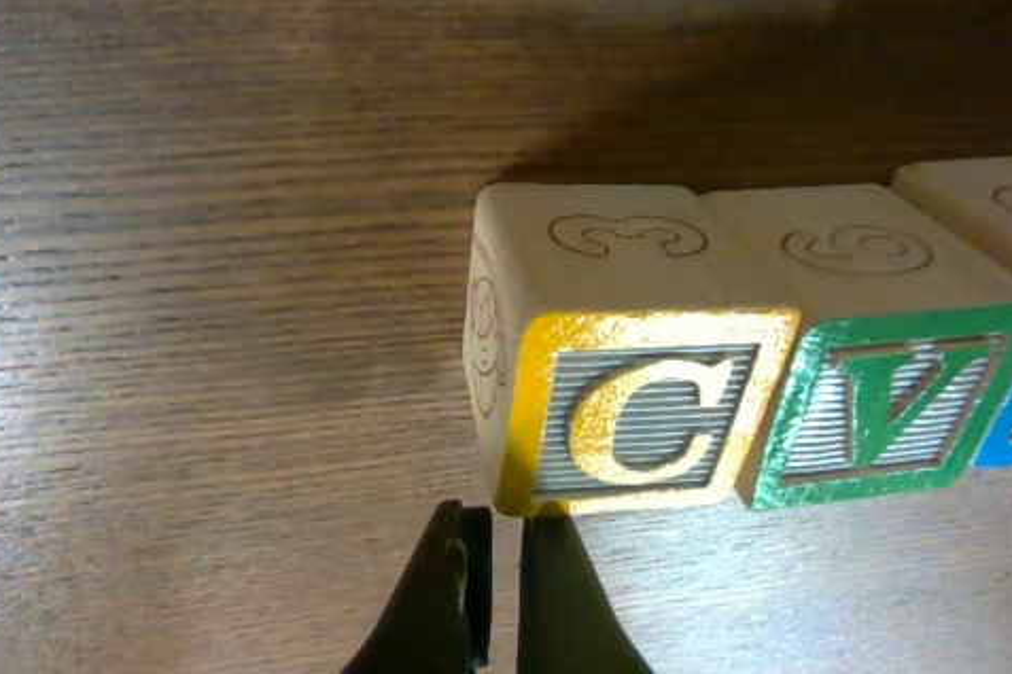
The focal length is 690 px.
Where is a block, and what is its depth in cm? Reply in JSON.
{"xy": [629, 323], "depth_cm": 6.8}
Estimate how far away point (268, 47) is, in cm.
7.7
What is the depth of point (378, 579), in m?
0.133
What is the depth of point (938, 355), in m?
0.076
